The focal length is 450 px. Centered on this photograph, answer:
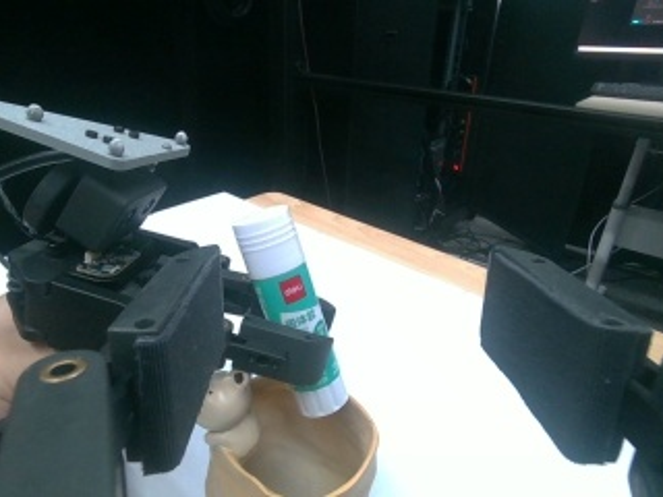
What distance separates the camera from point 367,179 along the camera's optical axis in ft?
5.164

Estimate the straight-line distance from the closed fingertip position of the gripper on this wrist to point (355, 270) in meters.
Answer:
0.385

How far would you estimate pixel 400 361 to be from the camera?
367 mm

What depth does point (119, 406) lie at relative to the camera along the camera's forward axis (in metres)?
0.067

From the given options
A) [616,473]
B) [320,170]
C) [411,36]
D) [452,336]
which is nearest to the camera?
[616,473]

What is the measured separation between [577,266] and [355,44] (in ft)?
3.928

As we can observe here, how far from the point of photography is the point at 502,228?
6.625ft

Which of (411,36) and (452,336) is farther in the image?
(411,36)

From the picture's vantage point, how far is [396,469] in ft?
0.910

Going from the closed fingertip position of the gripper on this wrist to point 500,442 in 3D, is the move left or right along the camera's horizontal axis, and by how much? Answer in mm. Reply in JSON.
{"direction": "right", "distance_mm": 108}

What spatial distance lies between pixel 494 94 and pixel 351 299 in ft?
5.924

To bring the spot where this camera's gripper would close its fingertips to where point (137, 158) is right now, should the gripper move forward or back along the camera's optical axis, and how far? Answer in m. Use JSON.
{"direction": "forward", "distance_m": 0.048}

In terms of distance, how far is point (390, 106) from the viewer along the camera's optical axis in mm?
1500

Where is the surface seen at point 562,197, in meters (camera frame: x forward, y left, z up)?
(1.700, -0.846, 0.186)

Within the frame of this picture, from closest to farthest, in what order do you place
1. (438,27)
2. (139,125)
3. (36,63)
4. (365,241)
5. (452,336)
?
(452,336)
(365,241)
(36,63)
(139,125)
(438,27)

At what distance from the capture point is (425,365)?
0.363m

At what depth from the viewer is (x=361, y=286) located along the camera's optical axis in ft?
1.526

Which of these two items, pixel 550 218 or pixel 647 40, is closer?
pixel 647 40

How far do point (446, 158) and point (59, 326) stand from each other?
2.067m

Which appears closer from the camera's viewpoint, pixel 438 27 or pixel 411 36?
pixel 411 36

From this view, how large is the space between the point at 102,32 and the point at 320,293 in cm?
101.7

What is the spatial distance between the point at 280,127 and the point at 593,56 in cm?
100.6

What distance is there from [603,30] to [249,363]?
161.0 cm

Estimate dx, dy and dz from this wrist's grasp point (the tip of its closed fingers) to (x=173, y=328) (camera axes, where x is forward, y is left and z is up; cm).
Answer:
(-4.2, 2.8, -0.6)

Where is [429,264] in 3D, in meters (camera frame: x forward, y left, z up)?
(0.553, -0.118, -0.019)

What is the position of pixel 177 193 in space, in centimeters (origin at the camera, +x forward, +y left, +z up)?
(135.6, 47.4, 16.8)

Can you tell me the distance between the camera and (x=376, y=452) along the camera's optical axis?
0.196 meters
